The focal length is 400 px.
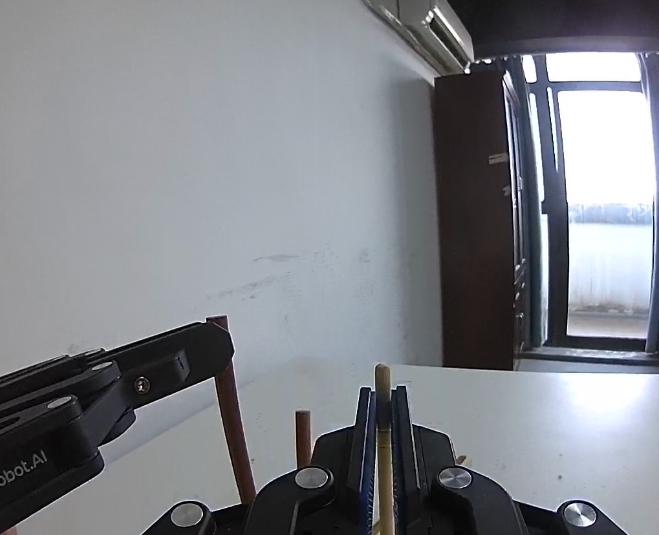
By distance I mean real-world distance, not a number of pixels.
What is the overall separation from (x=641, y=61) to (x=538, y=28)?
803mm

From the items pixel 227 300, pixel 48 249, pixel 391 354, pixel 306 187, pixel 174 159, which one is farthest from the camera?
pixel 391 354

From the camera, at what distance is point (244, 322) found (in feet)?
3.159

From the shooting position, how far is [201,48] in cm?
82.6

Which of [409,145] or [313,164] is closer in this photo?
[313,164]

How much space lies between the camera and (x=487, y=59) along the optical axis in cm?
264.1

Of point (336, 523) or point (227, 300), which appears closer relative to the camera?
point (336, 523)

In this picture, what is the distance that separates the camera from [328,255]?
1.273 metres

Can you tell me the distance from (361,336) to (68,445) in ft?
4.576

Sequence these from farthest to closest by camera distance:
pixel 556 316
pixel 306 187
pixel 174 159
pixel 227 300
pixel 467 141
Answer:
pixel 556 316
pixel 467 141
pixel 306 187
pixel 227 300
pixel 174 159

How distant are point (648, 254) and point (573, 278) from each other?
0.644 meters

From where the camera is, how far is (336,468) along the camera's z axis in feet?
0.276

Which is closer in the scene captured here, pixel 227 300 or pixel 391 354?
pixel 227 300

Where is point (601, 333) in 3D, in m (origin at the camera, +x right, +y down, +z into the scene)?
(2.096, 0.476, 2.535)

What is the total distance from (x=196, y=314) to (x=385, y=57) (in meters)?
1.422

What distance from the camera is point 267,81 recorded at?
40.38 inches

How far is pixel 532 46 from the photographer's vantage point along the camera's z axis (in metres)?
2.270

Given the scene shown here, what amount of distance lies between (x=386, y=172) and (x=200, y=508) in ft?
5.385

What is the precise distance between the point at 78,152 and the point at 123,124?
0.115 m

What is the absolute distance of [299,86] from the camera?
113.9 centimetres

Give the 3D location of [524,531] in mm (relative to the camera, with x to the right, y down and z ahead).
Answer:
(37, 51, 58)

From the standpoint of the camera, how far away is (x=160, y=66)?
738mm

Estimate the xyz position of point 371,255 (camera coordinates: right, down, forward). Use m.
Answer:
(0.159, -0.046, 1.511)
